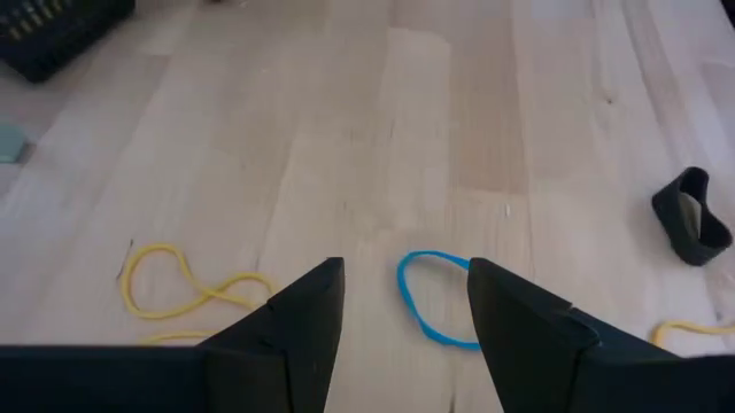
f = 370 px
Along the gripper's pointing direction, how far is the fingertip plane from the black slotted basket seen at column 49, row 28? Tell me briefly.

Estimated 5.6 inches.

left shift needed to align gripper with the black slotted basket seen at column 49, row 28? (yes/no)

yes

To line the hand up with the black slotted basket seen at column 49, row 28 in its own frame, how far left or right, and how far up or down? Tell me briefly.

You'd move 7.9 inches left and 3.2 inches up.

